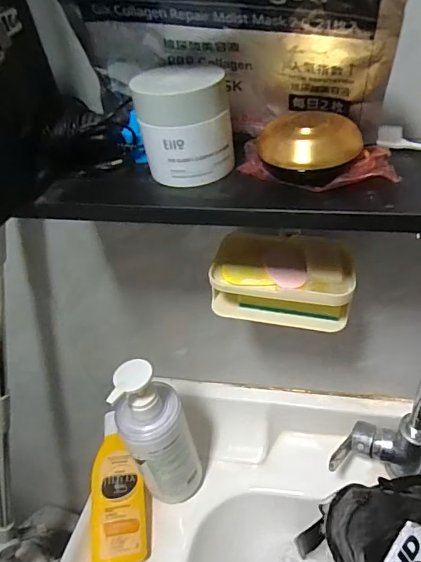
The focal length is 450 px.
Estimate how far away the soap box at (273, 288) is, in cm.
44.8
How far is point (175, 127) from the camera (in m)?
0.33
